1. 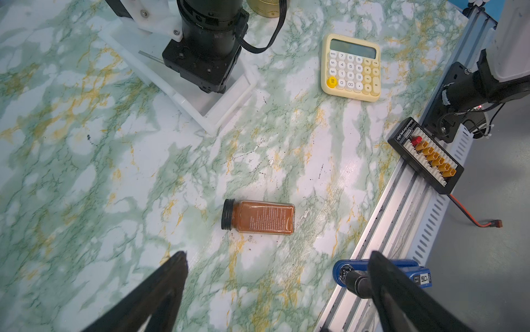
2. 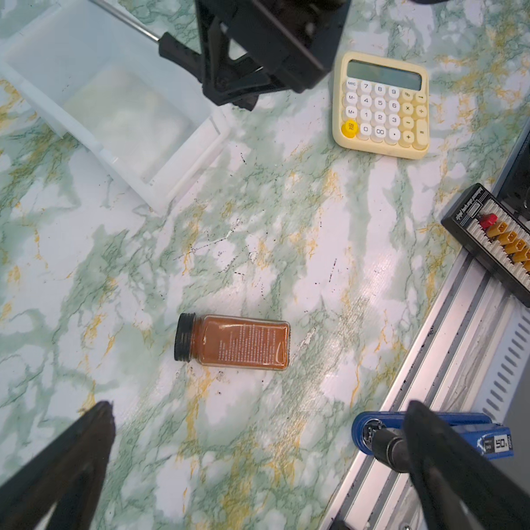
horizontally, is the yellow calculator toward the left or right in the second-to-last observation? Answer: Right
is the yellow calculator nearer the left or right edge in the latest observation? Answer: Right
